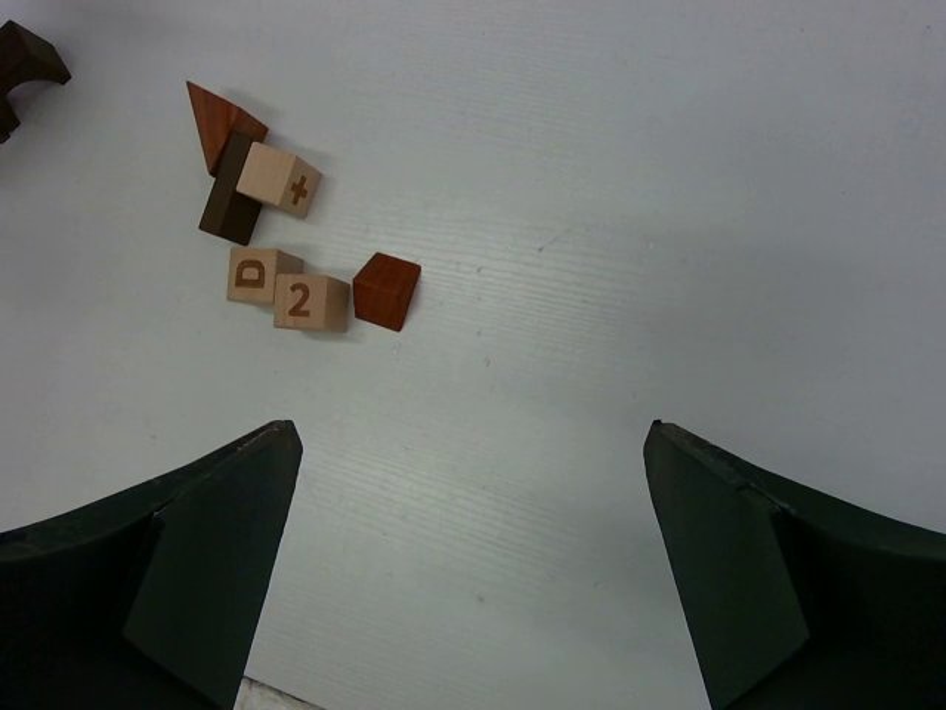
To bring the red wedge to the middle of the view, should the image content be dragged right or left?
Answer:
Right
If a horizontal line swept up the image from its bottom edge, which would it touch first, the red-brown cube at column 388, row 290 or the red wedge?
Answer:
The red-brown cube
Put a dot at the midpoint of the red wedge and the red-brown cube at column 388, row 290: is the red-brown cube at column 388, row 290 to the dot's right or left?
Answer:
Right
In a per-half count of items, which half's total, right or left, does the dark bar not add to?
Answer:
Right
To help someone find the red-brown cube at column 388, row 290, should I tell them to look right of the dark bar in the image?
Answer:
Yes
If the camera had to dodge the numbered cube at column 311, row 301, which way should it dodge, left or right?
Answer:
Right
